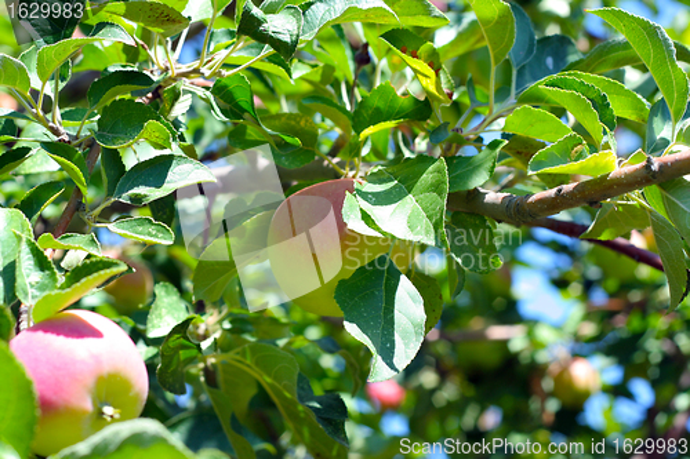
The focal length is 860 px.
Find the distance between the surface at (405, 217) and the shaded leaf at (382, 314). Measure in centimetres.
5.5
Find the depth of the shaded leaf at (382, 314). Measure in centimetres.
45.4
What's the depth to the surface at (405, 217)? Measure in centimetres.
43.5
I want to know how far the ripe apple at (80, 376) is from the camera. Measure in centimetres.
38.6
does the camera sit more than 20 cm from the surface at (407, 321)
yes
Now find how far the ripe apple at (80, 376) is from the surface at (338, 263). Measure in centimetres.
16.4
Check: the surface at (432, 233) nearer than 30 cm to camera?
no
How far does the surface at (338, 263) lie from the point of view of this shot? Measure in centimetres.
49.3
